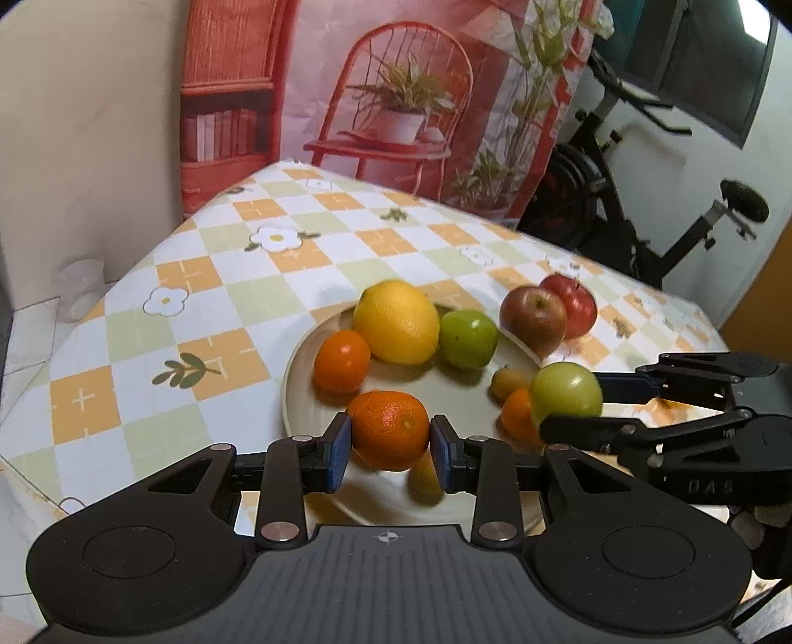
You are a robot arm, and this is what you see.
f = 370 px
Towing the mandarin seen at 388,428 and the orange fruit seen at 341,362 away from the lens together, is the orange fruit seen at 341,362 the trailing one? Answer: no
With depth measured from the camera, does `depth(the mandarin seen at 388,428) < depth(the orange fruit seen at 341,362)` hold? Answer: yes
